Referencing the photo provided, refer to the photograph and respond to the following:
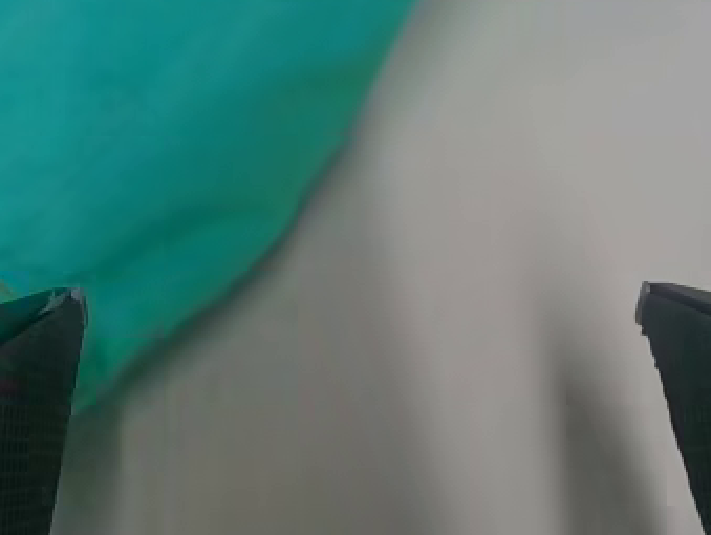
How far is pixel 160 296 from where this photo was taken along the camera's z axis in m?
0.133

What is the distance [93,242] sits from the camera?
12.6 cm

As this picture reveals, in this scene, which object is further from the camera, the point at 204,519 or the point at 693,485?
the point at 204,519

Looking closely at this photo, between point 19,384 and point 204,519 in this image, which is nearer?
point 19,384

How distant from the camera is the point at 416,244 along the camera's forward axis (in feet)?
0.475

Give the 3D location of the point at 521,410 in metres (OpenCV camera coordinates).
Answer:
(0.027, 0.023, 0.139)

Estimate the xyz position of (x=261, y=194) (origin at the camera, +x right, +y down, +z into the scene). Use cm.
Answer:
(-1.6, -1.2, 13.7)

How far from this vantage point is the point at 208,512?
0.442 feet

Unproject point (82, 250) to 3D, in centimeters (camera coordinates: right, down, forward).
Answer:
(-4.2, -0.3, 12.5)

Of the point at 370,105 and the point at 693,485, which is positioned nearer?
the point at 693,485

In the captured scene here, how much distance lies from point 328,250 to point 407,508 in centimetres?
4.5

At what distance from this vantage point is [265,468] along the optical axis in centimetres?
13.7

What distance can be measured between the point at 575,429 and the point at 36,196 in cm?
9.3

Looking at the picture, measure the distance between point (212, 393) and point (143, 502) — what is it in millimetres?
21

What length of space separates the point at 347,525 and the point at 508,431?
0.030 metres

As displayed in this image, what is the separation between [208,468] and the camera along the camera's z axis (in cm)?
13.7

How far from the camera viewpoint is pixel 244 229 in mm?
137

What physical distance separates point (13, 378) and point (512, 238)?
9.2cm

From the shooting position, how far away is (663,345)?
101 millimetres

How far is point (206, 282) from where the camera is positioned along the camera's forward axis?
13.6 centimetres
